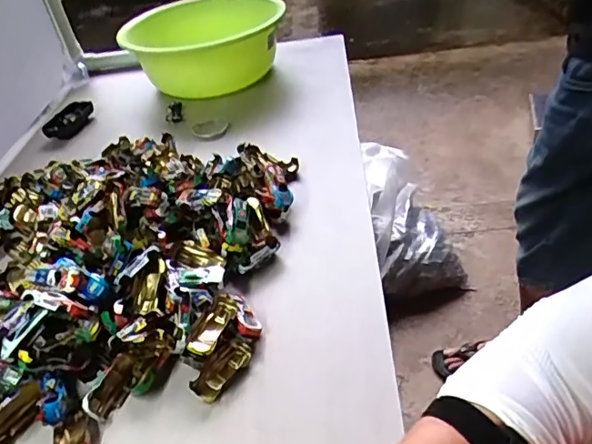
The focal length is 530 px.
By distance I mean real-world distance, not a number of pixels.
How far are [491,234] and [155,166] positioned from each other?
1279mm

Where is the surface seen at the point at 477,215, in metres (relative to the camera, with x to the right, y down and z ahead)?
(0.617, -0.023, 1.792)

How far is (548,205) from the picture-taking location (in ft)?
3.285

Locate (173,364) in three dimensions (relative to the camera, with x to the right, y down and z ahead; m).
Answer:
(-0.116, 0.135, 0.503)

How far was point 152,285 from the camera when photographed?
536mm

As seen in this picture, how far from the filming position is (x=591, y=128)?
86.5 cm

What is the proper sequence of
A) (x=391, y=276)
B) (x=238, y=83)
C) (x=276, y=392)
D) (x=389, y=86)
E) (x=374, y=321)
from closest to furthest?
(x=276, y=392) → (x=374, y=321) → (x=238, y=83) → (x=391, y=276) → (x=389, y=86)

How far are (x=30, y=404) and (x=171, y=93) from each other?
61.5 cm

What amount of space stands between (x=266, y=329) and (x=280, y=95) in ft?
1.546

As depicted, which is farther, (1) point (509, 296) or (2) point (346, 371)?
(1) point (509, 296)

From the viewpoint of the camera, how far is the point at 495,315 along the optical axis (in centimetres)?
141.5

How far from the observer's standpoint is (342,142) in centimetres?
84.4

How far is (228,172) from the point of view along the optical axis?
0.683 m

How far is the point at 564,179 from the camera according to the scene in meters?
0.958

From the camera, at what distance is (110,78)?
1047 millimetres

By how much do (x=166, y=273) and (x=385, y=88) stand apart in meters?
1.847

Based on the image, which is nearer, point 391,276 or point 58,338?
point 58,338

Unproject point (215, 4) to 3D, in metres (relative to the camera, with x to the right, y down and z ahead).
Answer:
(-0.137, -0.372, 0.906)

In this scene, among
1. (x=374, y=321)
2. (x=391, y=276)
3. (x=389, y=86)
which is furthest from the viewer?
(x=389, y=86)

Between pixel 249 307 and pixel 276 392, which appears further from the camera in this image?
pixel 249 307

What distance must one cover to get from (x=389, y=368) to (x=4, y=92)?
3.040 ft

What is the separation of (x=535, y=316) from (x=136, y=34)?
916 millimetres

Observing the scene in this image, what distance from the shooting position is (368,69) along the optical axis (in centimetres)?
219.8
